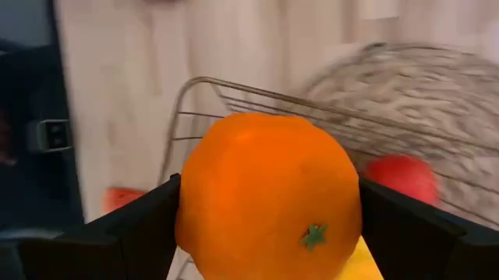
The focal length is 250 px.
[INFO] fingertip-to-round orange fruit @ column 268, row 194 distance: 34 millimetres
